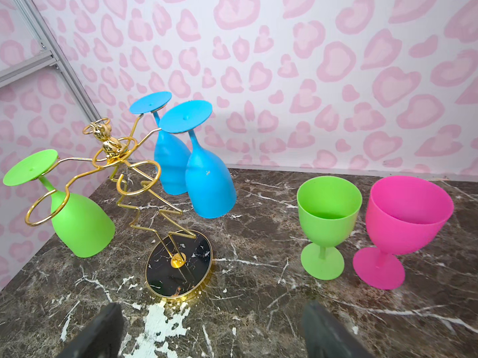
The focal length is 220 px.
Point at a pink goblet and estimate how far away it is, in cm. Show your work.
Pixel: (411, 206)
Edges: (358, 275), (426, 180)
Size in pixels = √((426 − 358)² + (275 − 180)²) = 117 px
Actual size ≈ 18.4 cm
Depth = focal length × actual size / size in pixels = 220 × 18.4 / 117 = 34.6 cm
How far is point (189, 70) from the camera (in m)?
0.596
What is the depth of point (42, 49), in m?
0.693
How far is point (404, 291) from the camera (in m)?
0.362
